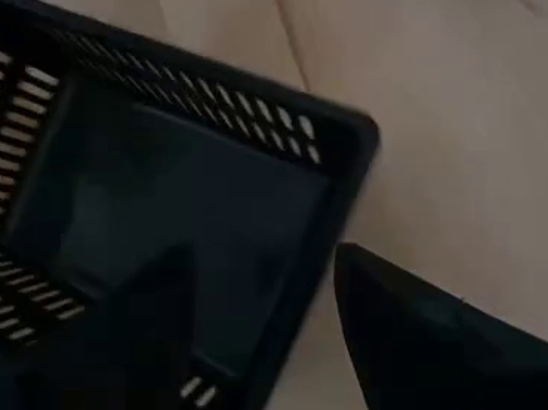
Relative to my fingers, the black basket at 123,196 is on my left.
